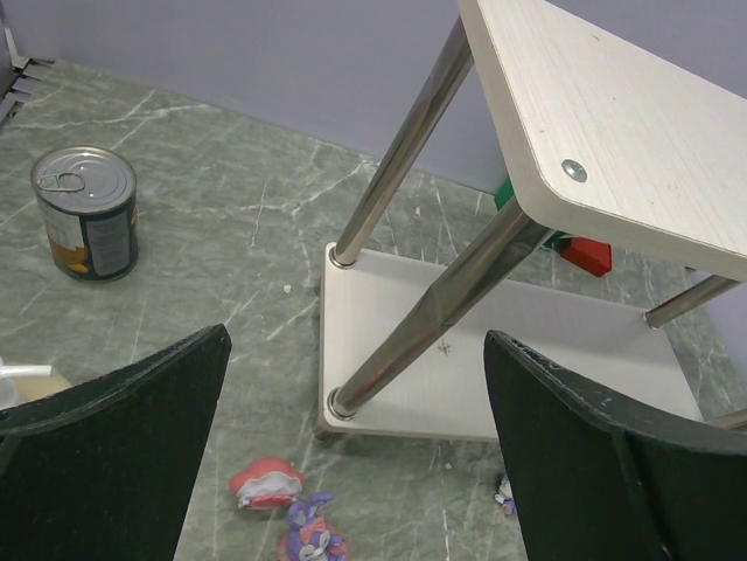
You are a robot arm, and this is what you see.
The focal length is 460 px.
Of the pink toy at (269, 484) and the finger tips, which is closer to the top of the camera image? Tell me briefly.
The finger tips are closer to the top edge than the pink toy at (269, 484).
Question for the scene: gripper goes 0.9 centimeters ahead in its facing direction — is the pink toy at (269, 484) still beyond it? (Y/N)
Y
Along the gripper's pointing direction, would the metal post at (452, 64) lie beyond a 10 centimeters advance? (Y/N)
Y
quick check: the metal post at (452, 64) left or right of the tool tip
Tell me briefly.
The lateral correction needed for the metal post at (452, 64) is to the right.
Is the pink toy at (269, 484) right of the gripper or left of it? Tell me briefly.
For alignment with the pink toy at (269, 484), the direction of travel is left.
